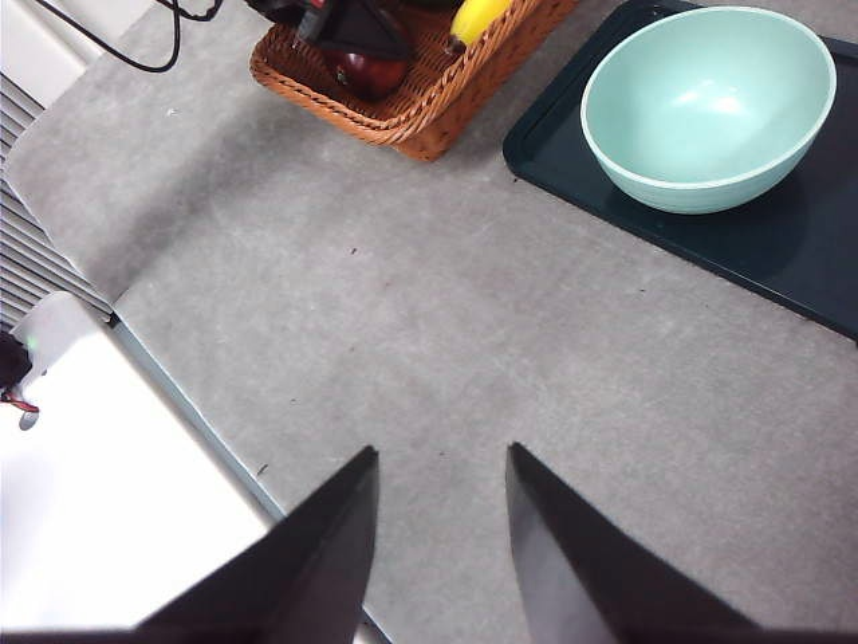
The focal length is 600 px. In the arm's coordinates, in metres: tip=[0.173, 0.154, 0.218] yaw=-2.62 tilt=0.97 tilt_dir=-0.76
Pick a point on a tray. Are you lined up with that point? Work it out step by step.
Tray: pixel (787, 244)
Spot straight below the gripper: (600, 591)
Error right in the image ~ 0.119 m
Error up in the image ~ 0.160 m
Image right, in the arm's axes = (cos(yaw), sin(yaw)) = (cos(-2.62), sin(-2.62)) = (-0.867, -0.498)
Image up, in the arm's axes = (-sin(yaw), cos(yaw)) = (0.498, -0.867)
Move = error right * image right + error up * image up = 0.119 * (-0.867, -0.498) + 0.160 * (0.498, -0.867) = (-0.023, -0.198) m
New position = tip + move = (0.173, 0.154) + (-0.023, -0.198) = (0.150, -0.044) m
Length of the move = sqrt((-0.023)**2 + (-0.198)**2) = 0.199 m
Lined up (within 0.02 m)? 0.199 >= 0.02, so no
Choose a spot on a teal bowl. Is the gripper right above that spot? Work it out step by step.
Teal bowl: pixel (711, 101)
Spot straight below the gripper: (600, 591)
Error right in the image ~ 0.102 m
Error up in the image ~ 0.261 m
Image right, in the arm's axes = (cos(yaw), sin(yaw)) = (cos(-2.62), sin(-2.62)) = (-0.867, -0.498)
Image up, in the arm's axes = (-sin(yaw), cos(yaw)) = (0.498, -0.867)
Move = error right * image right + error up * image up = 0.102 * (-0.867, -0.498) + 0.261 * (0.498, -0.867) = (0.042, -0.277) m
New position = tip + move = (0.173, 0.154) + (0.042, -0.277) = (0.215, -0.123) m
Length of the move = sqrt(0.042**2 + (-0.277)**2) = 0.280 m
Lined up (within 0.02 m)? 0.280 >= 0.02, so no
